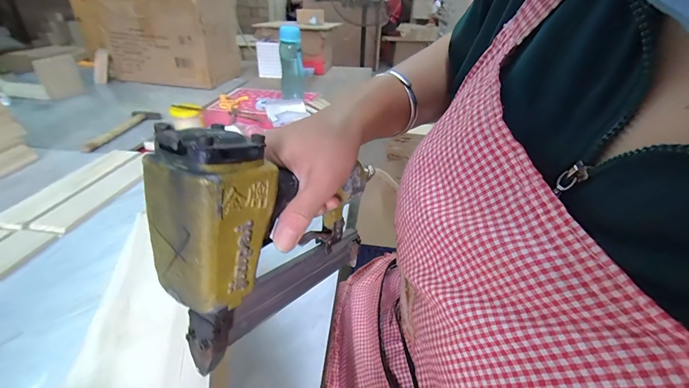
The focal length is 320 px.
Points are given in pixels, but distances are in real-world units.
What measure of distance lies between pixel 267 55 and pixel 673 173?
1.546 meters

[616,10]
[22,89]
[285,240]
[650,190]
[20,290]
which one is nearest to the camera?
[650,190]

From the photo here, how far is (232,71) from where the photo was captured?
1410 millimetres

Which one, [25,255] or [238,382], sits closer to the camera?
[238,382]

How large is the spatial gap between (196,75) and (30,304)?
108.2 cm

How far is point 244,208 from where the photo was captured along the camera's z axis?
0.597 feet

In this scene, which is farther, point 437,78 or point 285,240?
point 437,78

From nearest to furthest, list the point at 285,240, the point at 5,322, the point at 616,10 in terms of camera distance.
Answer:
the point at 616,10, the point at 285,240, the point at 5,322

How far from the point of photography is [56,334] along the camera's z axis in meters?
0.339

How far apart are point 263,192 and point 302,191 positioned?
47 mm

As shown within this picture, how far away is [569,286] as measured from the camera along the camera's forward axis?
0.123 metres

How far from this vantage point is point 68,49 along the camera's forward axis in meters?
1.664

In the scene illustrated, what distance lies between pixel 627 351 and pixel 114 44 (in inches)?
58.78

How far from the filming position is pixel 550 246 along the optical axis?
0.133 meters

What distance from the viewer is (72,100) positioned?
1015 mm

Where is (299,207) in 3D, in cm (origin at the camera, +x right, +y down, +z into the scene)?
(-3.3, 1.0, 23.3)

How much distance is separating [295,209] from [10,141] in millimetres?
730

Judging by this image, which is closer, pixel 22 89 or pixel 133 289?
pixel 133 289

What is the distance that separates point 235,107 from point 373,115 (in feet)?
2.971

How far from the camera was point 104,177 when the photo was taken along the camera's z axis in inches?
23.83

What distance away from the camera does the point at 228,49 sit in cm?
134.2

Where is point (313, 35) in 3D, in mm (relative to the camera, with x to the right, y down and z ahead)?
(-140, -708, 1439)

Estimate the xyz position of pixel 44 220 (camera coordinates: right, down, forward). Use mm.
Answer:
(-452, 40, 483)
